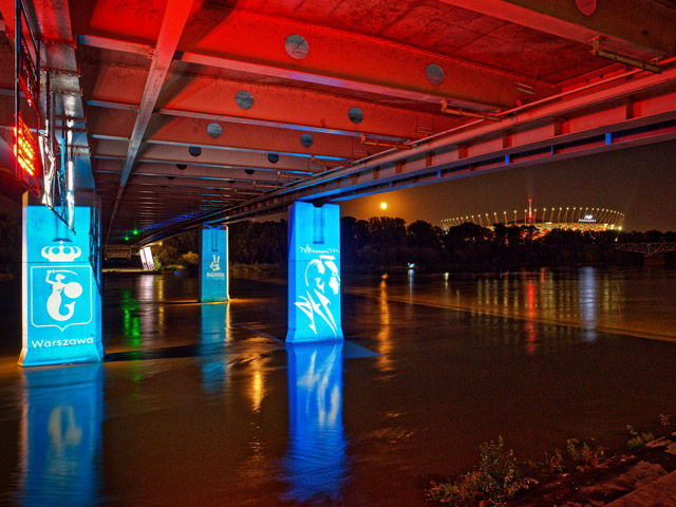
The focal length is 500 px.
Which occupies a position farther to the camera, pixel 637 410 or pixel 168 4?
pixel 637 410

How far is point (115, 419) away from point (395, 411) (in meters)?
4.39

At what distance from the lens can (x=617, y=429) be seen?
6957 mm

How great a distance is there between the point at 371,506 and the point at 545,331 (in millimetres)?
13995

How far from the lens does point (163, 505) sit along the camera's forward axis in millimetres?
4921

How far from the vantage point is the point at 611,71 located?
7740 mm

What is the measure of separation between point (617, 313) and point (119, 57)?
73.2 ft

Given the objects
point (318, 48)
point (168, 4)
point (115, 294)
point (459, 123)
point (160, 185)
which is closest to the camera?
point (168, 4)

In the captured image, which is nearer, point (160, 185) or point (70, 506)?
point (70, 506)

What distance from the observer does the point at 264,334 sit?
17030mm

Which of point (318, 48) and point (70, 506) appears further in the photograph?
point (318, 48)

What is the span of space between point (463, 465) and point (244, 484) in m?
2.51

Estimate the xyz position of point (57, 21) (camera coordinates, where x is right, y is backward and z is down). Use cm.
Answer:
(-293, -525, -242)

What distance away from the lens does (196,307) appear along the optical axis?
26.4m

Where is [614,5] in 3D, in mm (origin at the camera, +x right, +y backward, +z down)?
(3098, -5530, -2777)

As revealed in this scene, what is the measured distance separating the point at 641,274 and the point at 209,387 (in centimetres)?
6955

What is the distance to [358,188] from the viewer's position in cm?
1461

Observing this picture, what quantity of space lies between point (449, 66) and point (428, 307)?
748 inches

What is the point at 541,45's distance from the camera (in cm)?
715

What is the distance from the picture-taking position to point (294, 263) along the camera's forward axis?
14.8 metres

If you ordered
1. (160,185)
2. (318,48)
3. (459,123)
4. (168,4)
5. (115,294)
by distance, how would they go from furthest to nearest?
(115,294) → (160,185) → (459,123) → (318,48) → (168,4)

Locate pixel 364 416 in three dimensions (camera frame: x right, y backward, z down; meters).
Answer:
(0.42, -7.82, 2.57)

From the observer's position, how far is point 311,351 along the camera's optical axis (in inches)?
539
